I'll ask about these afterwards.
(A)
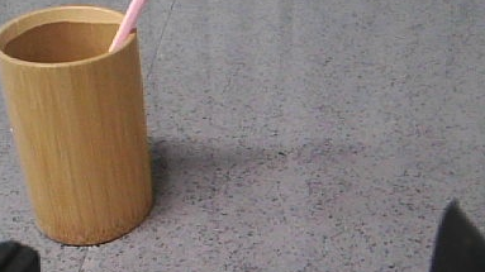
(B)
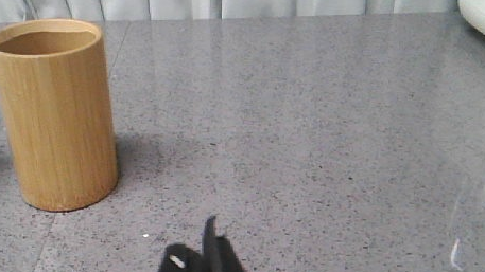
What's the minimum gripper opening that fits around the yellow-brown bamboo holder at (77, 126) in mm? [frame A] Around 76 mm.
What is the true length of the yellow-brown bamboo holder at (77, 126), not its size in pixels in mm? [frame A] Around 150 mm.
